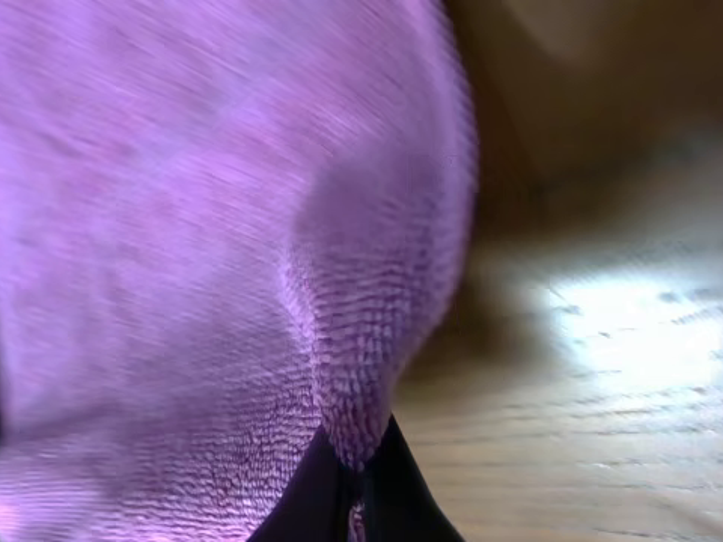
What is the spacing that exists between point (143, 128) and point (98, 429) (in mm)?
120

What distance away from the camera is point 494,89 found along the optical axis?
0.087 meters

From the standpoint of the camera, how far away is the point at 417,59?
0.090 meters

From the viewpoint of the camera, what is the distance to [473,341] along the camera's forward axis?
0.383 ft

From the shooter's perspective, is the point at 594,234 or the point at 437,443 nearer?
the point at 594,234

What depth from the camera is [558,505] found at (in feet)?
0.427

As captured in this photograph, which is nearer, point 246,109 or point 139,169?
point 246,109

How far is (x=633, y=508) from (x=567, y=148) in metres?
0.090

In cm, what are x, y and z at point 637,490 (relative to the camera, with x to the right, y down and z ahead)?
(6.5, 5.1, 11.5)

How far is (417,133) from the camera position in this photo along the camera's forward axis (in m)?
0.096

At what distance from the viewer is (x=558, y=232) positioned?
9.4cm

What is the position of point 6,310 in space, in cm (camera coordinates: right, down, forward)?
(-16.6, 1.9, 22.4)

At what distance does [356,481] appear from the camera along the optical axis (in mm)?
71

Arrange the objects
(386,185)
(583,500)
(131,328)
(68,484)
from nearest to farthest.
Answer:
(386,185) < (583,500) < (131,328) < (68,484)

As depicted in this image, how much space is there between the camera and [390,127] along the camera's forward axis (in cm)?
9.7

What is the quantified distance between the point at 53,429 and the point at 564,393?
0.652 ft

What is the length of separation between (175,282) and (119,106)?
0.172 ft

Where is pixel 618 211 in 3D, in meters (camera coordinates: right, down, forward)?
(0.045, -0.011, 0.087)

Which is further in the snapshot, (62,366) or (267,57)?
(62,366)

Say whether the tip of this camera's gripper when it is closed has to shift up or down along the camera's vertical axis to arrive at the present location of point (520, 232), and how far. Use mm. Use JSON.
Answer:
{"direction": "up", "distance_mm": 42}

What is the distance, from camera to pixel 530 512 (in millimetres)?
137

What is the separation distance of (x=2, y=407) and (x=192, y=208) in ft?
0.541

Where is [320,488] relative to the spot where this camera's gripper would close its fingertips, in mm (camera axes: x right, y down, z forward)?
(-3, -6, -32)

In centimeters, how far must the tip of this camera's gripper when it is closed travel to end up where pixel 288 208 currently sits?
5.6

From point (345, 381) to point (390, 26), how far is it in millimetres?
64

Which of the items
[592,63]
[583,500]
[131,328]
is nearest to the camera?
[592,63]

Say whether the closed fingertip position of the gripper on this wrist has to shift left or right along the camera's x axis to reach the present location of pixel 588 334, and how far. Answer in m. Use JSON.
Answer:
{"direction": "right", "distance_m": 0.049}
